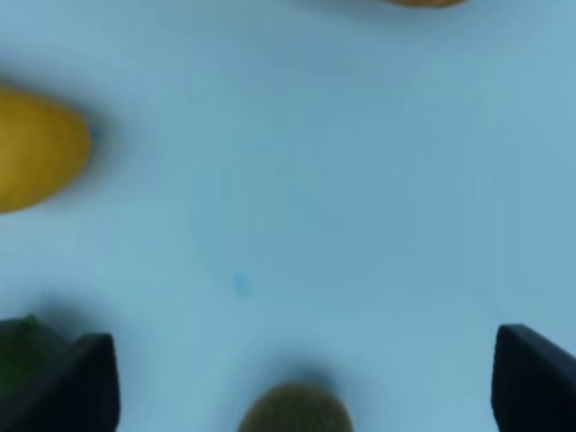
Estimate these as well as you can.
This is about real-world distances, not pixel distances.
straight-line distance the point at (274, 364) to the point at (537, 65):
20.2 cm
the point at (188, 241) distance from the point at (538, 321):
18.2 cm
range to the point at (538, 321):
28.0 cm
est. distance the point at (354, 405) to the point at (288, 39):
18.6 cm
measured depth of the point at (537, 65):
28.0 cm
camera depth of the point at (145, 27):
26.7 cm
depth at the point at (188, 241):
26.8 cm
